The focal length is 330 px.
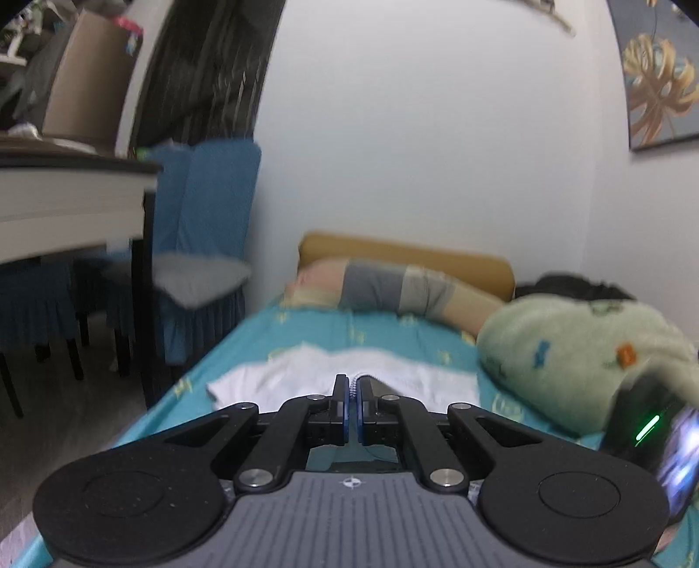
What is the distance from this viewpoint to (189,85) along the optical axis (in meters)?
1.36

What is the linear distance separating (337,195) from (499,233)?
28.05 inches

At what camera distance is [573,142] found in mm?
1095

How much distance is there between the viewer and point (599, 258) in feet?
3.45

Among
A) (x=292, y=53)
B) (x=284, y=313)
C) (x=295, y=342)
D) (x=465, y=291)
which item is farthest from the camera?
(x=292, y=53)

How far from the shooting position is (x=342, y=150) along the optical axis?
1.28 metres

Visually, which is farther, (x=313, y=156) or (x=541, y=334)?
(x=313, y=156)

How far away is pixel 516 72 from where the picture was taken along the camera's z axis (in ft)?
3.46

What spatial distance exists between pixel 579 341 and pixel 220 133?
1.71 meters

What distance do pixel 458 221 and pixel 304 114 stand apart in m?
0.82

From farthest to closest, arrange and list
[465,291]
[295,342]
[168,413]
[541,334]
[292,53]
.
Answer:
[292,53] > [465,291] > [295,342] > [541,334] > [168,413]

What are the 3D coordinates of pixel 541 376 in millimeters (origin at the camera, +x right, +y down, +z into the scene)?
(327, 129, 486)

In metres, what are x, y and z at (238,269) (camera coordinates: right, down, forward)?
(-0.412, -0.116, 1.126)

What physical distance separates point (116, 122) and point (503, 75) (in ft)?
6.99

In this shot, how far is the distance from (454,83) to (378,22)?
1.525 feet

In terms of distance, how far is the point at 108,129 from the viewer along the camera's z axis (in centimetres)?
132.0

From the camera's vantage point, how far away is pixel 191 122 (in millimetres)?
1420

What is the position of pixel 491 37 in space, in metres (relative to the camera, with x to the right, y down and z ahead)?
(0.637, -1.211, 1.021)

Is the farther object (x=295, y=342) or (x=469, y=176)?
(x=469, y=176)

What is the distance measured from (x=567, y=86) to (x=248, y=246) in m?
1.71

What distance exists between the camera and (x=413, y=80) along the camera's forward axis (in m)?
1.15

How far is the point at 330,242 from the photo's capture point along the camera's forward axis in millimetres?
1219
